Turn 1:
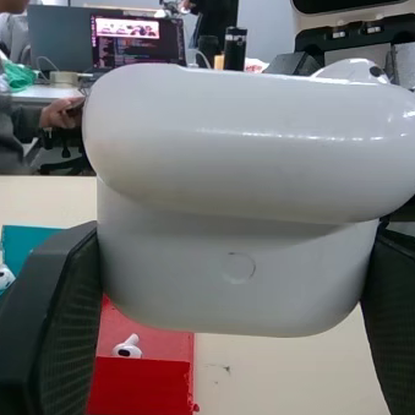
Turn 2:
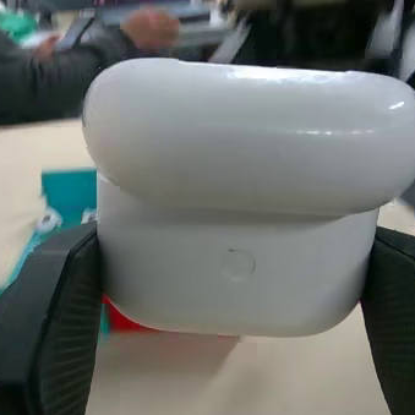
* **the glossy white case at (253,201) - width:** 0.048m
